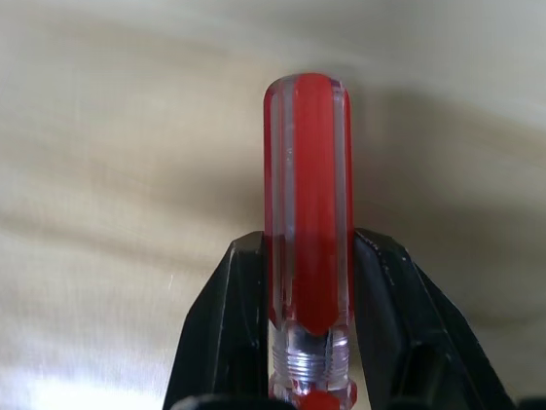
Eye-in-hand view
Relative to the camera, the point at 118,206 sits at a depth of 11.6 cm.
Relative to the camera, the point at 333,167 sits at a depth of 9.3 cm.
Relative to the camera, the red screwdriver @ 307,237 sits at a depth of 9.2 cm.
